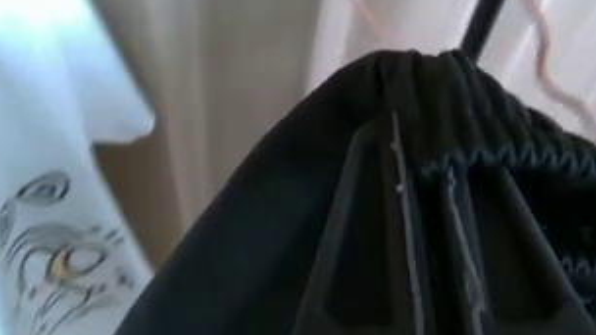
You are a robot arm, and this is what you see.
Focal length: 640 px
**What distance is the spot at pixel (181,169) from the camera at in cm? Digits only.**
76.8

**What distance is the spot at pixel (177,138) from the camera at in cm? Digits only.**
73.2

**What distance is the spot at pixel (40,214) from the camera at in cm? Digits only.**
49.9

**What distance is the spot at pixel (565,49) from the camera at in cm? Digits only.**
110.6

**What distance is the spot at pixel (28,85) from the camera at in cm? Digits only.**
42.6

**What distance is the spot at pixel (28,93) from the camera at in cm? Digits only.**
42.8

